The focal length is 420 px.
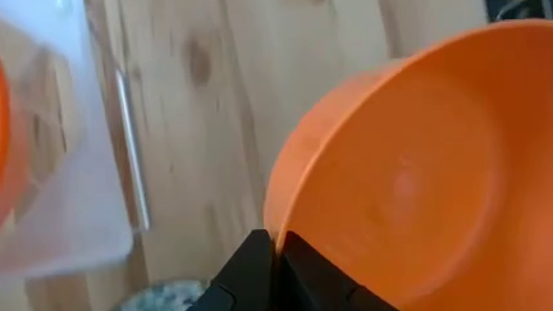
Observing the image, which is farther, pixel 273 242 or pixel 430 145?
pixel 430 145

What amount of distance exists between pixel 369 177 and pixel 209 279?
200 mm

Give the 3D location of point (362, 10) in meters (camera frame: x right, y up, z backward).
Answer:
(0.071, 0.121, -0.363)

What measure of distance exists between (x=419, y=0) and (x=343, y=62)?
0.089m

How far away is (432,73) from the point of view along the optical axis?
136 millimetres

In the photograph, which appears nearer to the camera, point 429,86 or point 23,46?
point 429,86

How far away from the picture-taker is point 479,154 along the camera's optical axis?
6.10 inches

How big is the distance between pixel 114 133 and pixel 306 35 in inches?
6.84

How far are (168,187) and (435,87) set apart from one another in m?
0.222

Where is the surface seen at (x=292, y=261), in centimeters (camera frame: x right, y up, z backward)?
(0.3, -2.2, -8.5)

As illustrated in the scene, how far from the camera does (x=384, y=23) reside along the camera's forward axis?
36.4 centimetres

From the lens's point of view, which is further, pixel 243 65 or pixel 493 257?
pixel 243 65

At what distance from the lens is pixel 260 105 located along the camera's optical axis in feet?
1.096

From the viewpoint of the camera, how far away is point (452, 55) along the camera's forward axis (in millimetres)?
128

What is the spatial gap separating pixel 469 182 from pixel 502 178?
0.45 inches

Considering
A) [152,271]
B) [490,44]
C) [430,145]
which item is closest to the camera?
[490,44]

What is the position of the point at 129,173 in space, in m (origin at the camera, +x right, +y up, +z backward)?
(-0.112, -0.014, -0.307)

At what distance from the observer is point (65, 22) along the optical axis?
0.168m

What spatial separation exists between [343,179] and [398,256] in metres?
0.040

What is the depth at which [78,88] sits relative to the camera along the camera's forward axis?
0.166 metres

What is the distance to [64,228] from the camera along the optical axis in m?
0.160

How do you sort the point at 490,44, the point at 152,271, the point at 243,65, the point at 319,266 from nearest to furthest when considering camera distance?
the point at 319,266, the point at 490,44, the point at 152,271, the point at 243,65

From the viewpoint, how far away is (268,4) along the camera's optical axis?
34.8 cm
